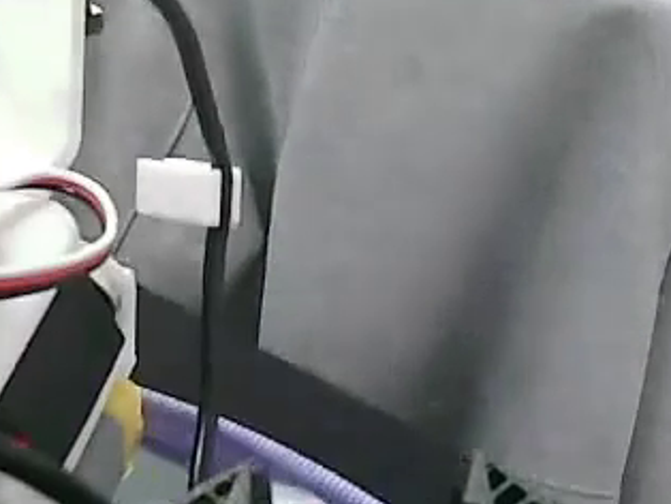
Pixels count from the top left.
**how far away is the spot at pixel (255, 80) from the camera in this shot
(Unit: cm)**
Depth: 65.4cm.

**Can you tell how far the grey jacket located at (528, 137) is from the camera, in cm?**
Roughly 57.6cm from the viewpoint.

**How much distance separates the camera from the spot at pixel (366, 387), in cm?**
I'd say 64.8cm.

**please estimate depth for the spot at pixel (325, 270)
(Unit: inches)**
Estimated at 24.7in.

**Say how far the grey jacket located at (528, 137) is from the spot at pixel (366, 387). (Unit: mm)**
About 198mm, straight-line.

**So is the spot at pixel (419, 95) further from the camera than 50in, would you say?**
No.

